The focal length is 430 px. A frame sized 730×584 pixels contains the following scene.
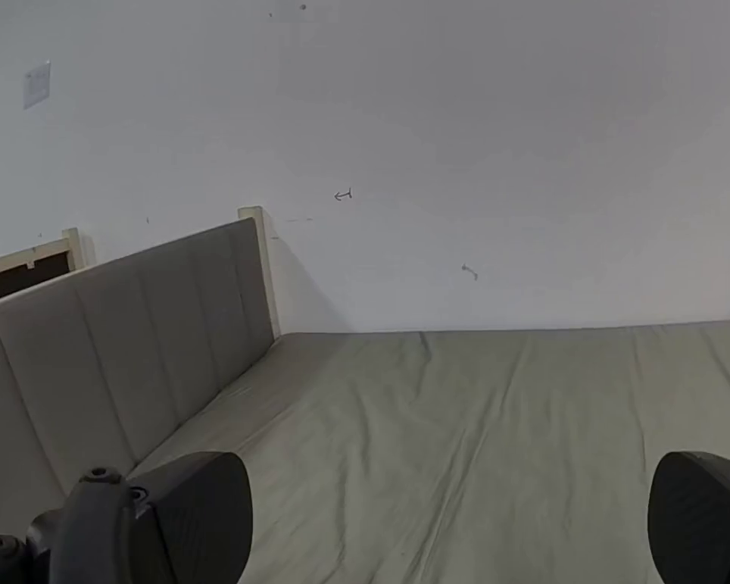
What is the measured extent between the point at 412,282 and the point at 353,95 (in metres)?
0.53

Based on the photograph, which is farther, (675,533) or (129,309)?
(129,309)

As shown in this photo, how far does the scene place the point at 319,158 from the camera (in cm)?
113.9

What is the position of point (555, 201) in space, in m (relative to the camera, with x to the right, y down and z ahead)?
(0.477, -0.230, 0.997)

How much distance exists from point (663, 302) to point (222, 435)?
1.14 metres

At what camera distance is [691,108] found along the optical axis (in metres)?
0.81

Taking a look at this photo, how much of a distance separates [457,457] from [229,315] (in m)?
0.65

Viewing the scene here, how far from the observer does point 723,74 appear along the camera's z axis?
74.8 cm

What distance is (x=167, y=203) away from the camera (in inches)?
52.18

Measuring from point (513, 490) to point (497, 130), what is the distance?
2.708ft

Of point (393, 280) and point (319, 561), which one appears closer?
point (319, 561)

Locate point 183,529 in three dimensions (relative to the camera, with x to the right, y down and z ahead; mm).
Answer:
(-38, 47, 75)

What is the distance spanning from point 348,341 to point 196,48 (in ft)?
3.28

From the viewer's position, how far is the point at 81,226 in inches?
58.30

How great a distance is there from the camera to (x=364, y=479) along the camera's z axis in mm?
633

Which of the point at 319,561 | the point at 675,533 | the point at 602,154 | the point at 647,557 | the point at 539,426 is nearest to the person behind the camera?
the point at 675,533

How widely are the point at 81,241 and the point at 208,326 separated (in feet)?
3.22

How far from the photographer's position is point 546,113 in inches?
36.92

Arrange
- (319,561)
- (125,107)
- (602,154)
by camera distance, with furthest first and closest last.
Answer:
(125,107) → (602,154) → (319,561)

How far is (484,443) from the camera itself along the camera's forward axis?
0.68 meters

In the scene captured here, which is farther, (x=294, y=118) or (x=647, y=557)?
(x=294, y=118)

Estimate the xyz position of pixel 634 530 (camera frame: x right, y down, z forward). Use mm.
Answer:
(328, 318, 425)

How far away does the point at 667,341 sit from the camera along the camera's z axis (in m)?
0.89
